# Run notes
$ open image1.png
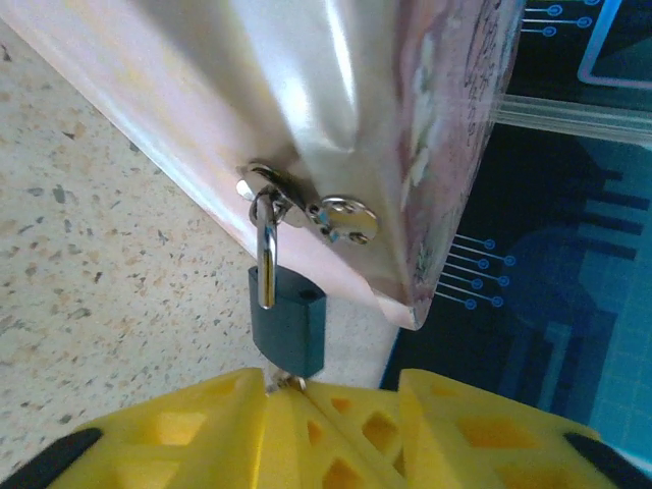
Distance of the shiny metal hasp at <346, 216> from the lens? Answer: 9.4 centimeters
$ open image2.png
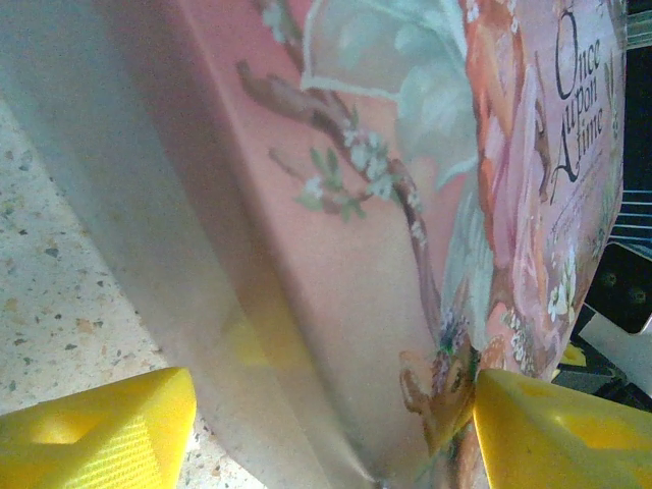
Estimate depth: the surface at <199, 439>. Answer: 14.1 centimeters
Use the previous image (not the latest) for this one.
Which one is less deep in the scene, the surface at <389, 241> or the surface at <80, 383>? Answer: the surface at <389, 241>
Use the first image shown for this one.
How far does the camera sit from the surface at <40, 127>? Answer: 9.7 centimeters
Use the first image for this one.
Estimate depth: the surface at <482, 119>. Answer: 17.6 centimeters
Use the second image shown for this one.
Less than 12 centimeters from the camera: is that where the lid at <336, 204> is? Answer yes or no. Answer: yes
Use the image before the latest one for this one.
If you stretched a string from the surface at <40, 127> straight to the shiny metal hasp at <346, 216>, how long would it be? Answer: 7.9 centimeters
